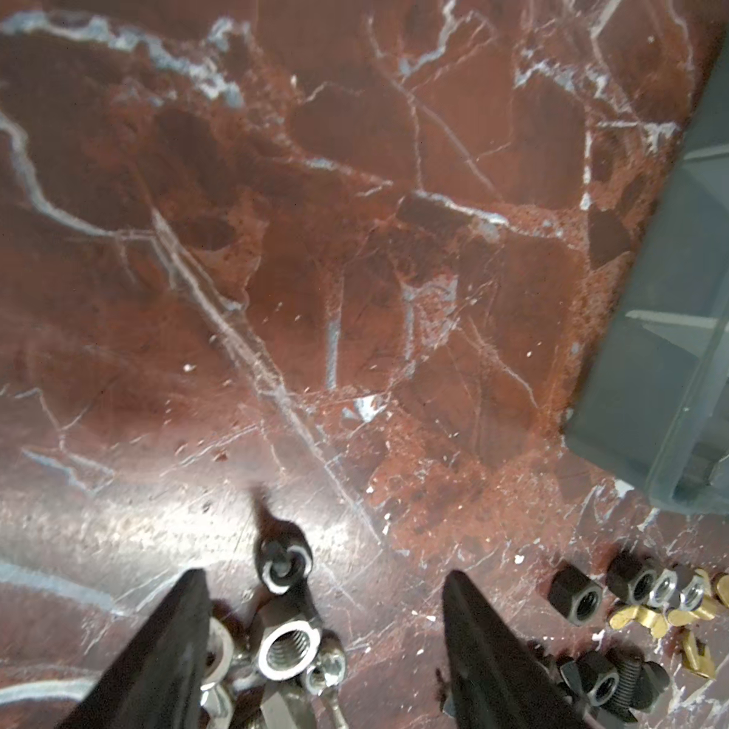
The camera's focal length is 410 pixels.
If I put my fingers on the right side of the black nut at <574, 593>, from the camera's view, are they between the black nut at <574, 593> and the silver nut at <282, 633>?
No.
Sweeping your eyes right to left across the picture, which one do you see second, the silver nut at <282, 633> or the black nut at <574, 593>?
The silver nut.
